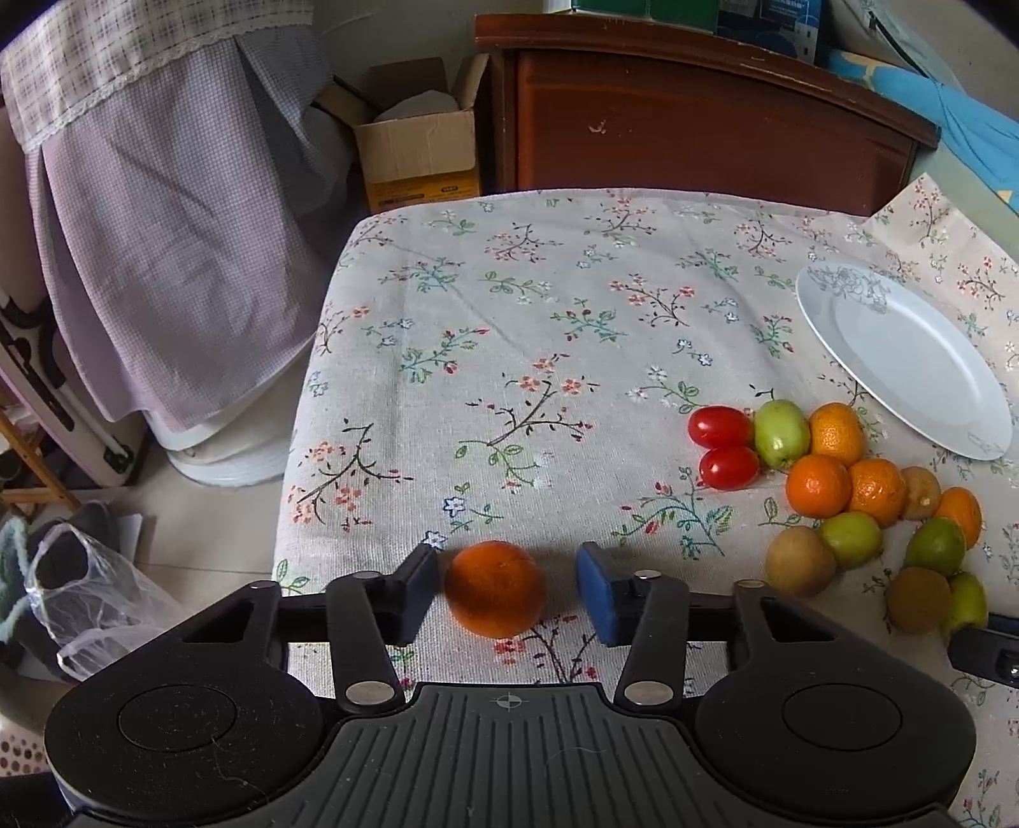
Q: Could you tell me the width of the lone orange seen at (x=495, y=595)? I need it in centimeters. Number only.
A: 3.1
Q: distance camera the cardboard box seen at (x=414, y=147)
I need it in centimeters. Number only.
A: 42.1
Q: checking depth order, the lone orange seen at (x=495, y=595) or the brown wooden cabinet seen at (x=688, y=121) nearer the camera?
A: lone orange
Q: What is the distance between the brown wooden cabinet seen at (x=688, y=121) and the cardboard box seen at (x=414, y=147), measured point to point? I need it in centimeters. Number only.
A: 27.4
